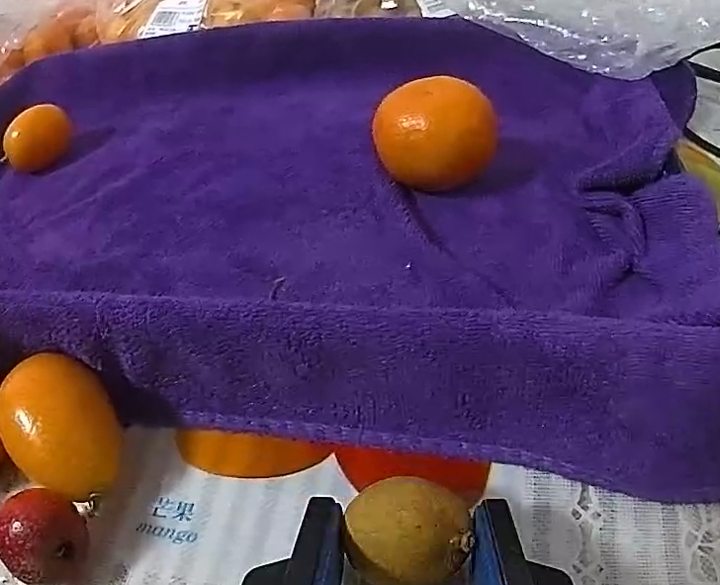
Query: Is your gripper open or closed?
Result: It is partly open, with its jaws around a brown fruit.
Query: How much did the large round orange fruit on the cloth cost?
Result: Can't tell from the photo
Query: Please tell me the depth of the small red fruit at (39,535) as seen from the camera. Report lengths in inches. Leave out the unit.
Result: 4.4
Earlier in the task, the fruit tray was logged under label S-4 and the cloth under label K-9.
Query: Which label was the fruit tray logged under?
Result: S-4
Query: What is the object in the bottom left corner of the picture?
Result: A small red fruit
